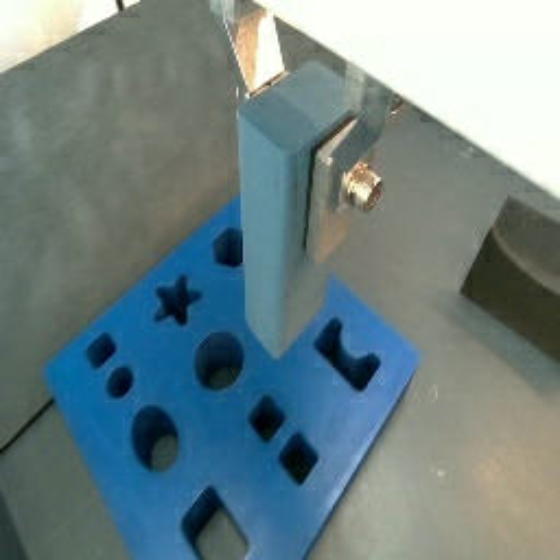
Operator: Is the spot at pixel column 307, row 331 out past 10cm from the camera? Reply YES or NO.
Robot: YES
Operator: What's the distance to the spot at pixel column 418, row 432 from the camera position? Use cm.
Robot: roughly 30.5cm
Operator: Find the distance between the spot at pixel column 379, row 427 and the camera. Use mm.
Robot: roughly 257mm
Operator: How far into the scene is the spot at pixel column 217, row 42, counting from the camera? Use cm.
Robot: roughly 42.4cm
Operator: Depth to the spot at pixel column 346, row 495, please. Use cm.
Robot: roughly 28.2cm
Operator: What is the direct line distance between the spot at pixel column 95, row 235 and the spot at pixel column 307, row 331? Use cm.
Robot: roughly 22.8cm
